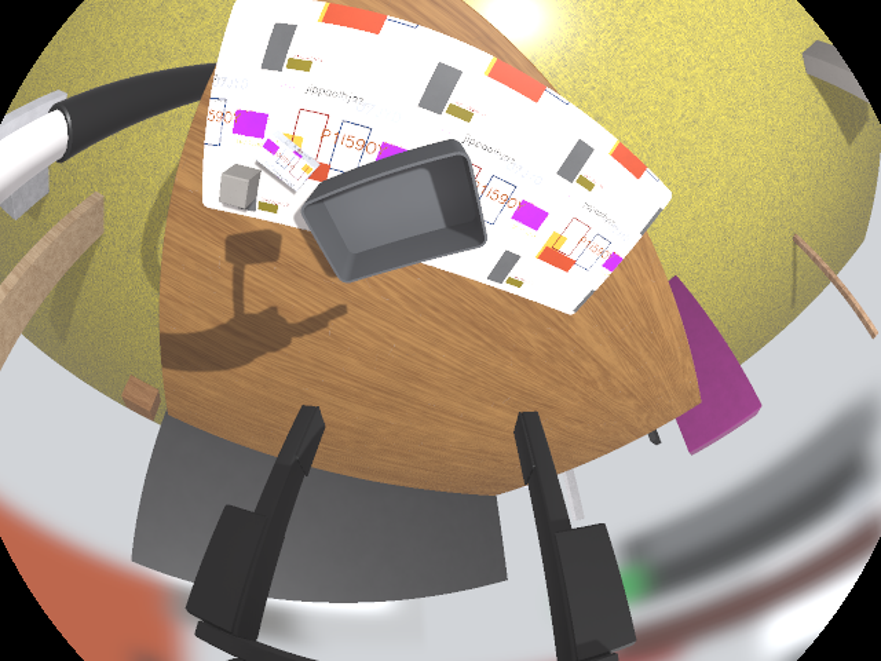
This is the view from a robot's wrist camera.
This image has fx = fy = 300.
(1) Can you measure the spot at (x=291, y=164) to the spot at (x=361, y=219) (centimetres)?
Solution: 9.6
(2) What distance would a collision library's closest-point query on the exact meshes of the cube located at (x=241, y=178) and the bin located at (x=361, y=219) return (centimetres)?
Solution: 6.5
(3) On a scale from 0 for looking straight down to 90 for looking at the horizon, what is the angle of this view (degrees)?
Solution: 48
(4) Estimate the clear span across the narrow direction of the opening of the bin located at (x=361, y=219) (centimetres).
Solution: 9.0
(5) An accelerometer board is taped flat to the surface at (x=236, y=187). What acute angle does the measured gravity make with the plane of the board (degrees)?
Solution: 90
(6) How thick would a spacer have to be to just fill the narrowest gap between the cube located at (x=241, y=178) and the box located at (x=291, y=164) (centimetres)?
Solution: 1.4
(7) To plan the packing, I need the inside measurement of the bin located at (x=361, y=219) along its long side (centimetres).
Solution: 14.6
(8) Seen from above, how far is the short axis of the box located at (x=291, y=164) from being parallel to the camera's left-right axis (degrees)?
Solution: 36
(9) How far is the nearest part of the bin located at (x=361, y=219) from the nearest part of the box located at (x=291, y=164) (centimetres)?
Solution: 1.3
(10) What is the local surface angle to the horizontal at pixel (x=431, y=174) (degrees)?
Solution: 0
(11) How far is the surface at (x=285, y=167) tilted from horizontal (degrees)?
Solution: 0
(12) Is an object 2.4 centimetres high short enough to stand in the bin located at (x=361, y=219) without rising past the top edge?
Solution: yes
